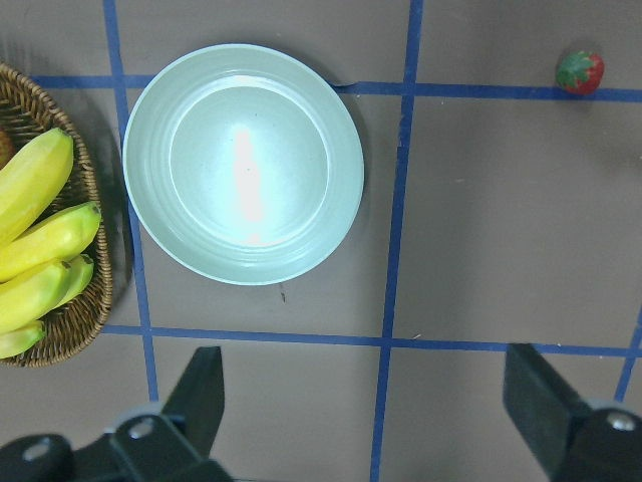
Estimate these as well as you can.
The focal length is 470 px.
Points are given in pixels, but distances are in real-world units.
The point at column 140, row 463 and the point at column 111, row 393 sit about 46.8 cm from each other.
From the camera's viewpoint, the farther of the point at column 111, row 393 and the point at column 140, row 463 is the point at column 111, row 393.
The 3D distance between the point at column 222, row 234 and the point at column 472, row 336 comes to 25.7 cm.
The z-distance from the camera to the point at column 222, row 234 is 41.6 cm.
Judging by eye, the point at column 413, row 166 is 39.9 cm from the camera.
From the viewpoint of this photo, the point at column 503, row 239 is 41.9 cm away.
